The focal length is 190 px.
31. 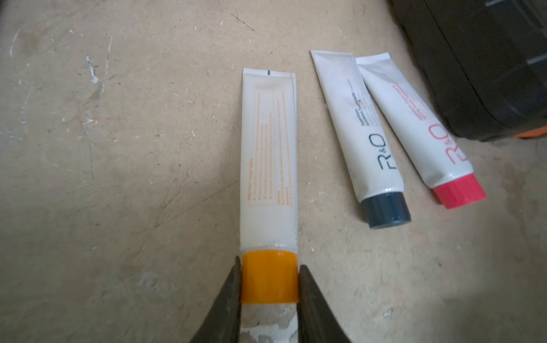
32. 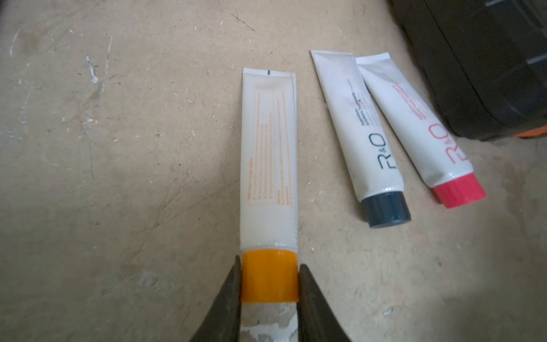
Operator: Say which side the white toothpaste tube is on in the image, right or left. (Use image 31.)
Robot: right
